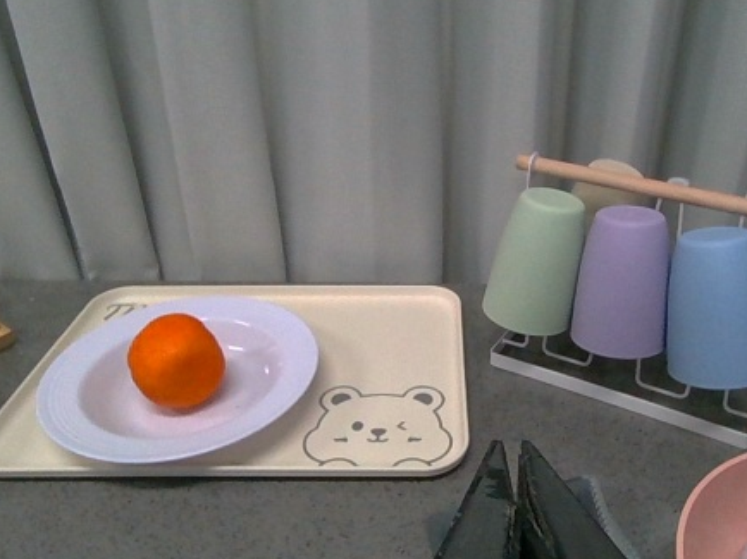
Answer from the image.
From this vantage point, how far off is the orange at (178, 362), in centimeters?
54 centimeters
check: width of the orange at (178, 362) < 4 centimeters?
nope
